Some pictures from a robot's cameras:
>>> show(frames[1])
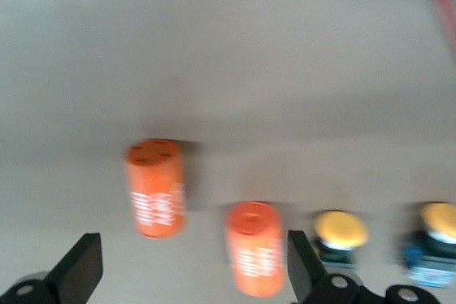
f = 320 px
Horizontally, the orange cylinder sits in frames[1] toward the left.
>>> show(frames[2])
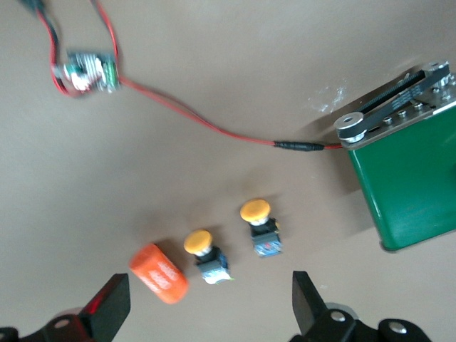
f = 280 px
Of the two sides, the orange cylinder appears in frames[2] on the left.
